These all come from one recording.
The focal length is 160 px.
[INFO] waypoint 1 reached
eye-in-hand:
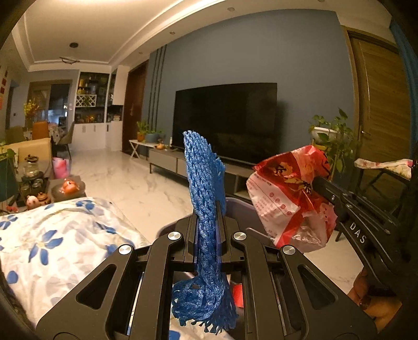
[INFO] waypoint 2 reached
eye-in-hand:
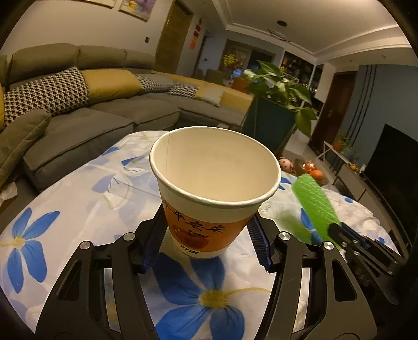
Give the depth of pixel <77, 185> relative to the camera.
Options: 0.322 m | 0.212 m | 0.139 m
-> 0.139 m
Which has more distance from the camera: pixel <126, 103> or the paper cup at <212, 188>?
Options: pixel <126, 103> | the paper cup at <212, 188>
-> pixel <126, 103>
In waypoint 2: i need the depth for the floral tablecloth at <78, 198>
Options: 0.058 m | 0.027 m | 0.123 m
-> 0.123 m
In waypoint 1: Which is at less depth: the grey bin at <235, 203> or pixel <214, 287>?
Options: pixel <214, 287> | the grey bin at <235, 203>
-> pixel <214, 287>
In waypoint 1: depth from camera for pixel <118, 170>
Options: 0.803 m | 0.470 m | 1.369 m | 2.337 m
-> 2.337 m
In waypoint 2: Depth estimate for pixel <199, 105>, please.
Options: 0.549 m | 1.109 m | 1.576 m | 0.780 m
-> 1.576 m
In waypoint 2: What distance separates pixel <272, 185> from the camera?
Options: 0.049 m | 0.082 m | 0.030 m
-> 0.082 m
